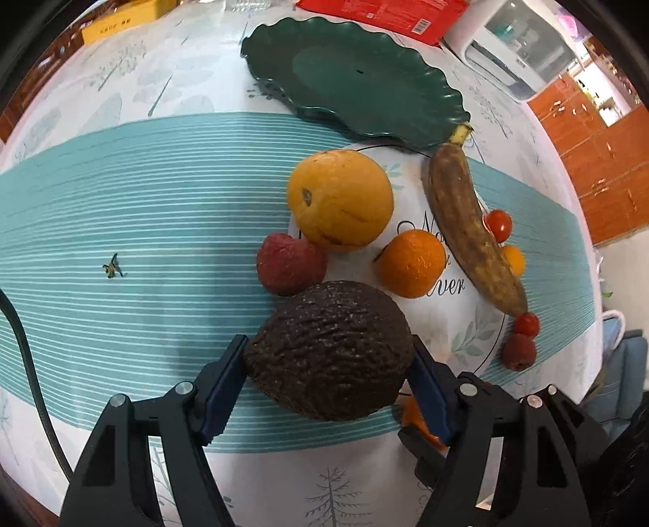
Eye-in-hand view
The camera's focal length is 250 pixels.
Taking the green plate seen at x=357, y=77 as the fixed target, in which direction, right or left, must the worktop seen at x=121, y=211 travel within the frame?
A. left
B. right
B
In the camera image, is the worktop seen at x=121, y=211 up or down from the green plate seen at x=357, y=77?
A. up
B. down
B
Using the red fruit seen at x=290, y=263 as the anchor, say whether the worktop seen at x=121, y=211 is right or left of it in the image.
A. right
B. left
B
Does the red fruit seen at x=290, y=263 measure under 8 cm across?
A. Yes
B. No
A
